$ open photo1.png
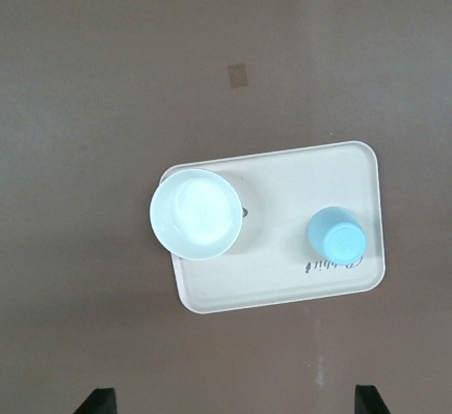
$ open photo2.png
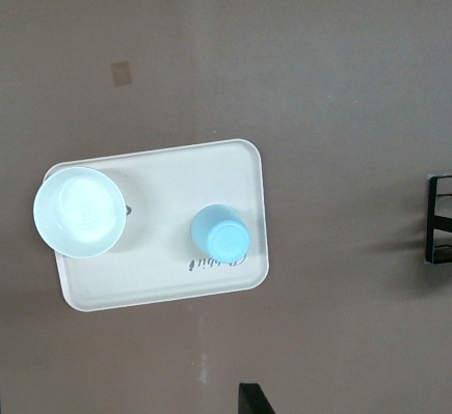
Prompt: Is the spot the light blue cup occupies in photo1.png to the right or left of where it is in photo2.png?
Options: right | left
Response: right

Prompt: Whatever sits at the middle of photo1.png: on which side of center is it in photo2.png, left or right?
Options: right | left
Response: left

